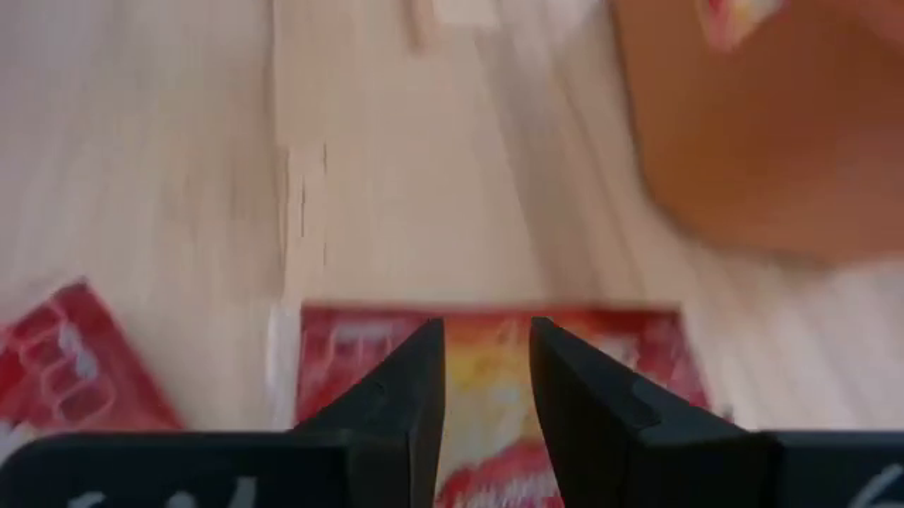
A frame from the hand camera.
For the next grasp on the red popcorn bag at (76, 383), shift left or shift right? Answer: left
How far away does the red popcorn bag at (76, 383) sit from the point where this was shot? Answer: 13.4 centimeters
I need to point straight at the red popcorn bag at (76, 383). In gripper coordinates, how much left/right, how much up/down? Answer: 12.1 centimeters left, then 2.6 centimeters down
